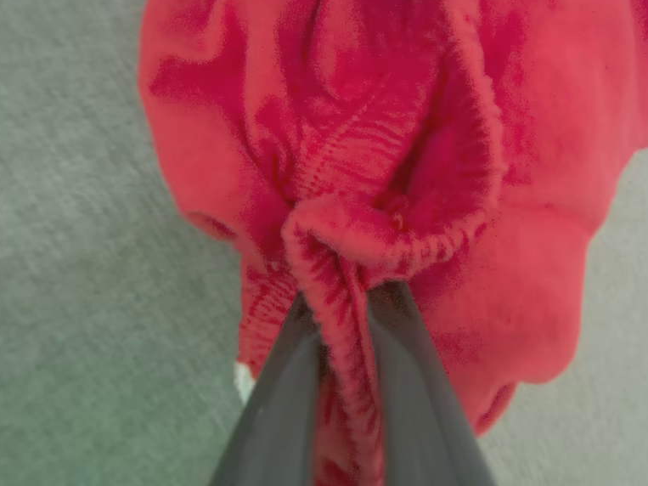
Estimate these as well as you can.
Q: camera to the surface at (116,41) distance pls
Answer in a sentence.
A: The surface at (116,41) sits 9.5 centimeters from the camera.
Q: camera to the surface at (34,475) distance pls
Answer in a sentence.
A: The surface at (34,475) sits 8.9 centimeters from the camera.
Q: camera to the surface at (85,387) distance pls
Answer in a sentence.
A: The surface at (85,387) sits 9.3 centimeters from the camera.
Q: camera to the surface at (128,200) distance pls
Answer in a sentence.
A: The surface at (128,200) sits 9.6 centimeters from the camera.
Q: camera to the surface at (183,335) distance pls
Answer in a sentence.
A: The surface at (183,335) sits 10.2 centimeters from the camera.
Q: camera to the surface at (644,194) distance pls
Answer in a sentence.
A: The surface at (644,194) sits 24.2 centimeters from the camera.
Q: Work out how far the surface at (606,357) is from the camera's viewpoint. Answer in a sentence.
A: The z-distance from the camera to the surface at (606,357) is 20.6 centimeters.
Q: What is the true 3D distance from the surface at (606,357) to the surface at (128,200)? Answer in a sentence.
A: The distance separating the surface at (606,357) and the surface at (128,200) is roughly 23.4 centimeters.
